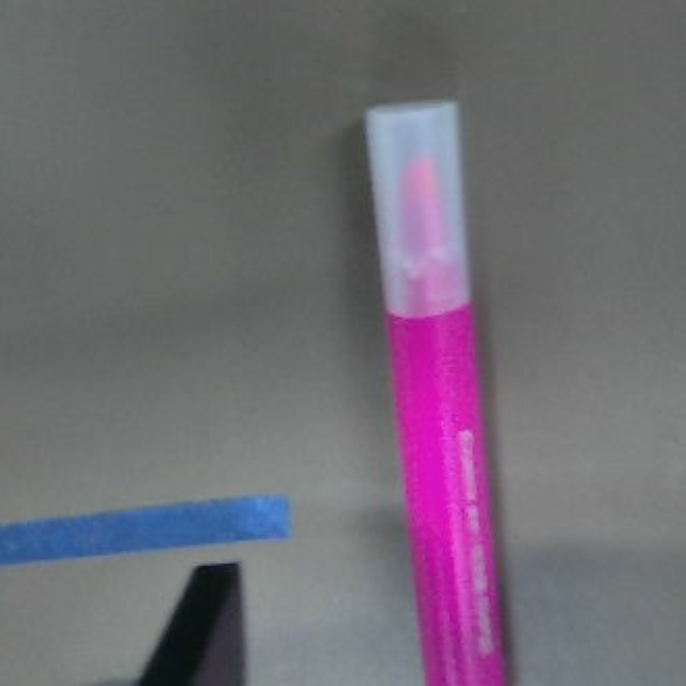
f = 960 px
The distance from the camera to the pink pen located at (x=415, y=135) is 16.6 centimeters.
The in-plane displacement between the gripper axis and the pink pen located at (x=415, y=135) amounts to 1.2 centimeters to the left and 7.6 centimeters up.
